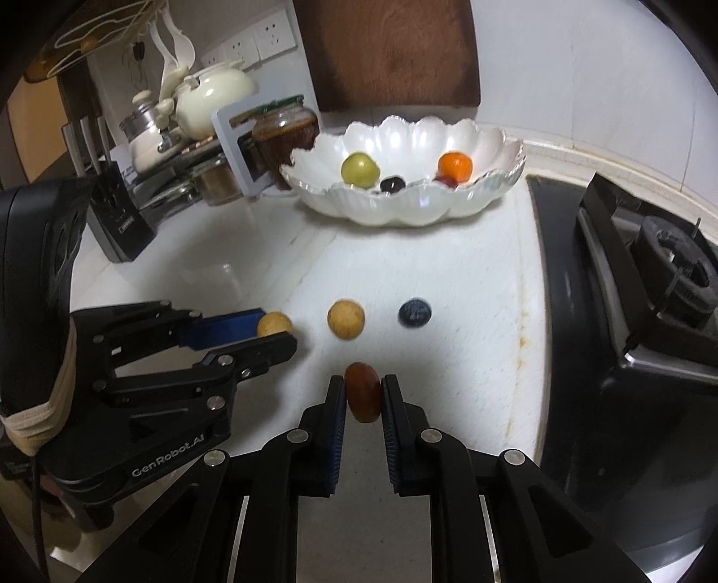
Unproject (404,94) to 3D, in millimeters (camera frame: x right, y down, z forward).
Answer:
(60, -315, 314)

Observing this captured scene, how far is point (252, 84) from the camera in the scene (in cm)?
34.2

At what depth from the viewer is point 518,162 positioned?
20.0 cm

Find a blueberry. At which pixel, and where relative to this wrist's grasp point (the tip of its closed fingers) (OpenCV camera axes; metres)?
(415, 312), offset (0.034, -0.034, 0.054)

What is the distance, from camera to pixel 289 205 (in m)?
0.360

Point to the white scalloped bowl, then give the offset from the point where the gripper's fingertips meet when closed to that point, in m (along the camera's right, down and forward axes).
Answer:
[404,211], offset (0.033, -0.116, 0.086)

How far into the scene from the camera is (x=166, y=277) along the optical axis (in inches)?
12.44

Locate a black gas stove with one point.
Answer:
(637, 287)

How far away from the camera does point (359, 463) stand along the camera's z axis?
5.34 inches

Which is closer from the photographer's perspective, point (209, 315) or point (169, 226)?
point (209, 315)

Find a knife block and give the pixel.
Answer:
(116, 220)

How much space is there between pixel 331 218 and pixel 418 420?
0.269 metres

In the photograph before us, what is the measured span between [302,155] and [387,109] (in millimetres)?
179

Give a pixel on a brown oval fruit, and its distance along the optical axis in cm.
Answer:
(363, 398), 11.1 cm

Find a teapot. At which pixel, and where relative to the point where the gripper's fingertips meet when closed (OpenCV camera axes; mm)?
(210, 99), offset (-248, -376, 171)

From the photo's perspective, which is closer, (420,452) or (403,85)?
(420,452)

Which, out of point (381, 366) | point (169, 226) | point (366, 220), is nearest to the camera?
point (381, 366)

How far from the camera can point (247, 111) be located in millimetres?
328

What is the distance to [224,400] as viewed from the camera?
91 mm

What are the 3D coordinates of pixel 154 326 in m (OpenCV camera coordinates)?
(-0.112, 0.010, 0.118)

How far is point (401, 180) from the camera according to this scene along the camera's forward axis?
0.280 m

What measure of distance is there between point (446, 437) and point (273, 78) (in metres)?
0.593

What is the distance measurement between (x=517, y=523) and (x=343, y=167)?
0.351 meters
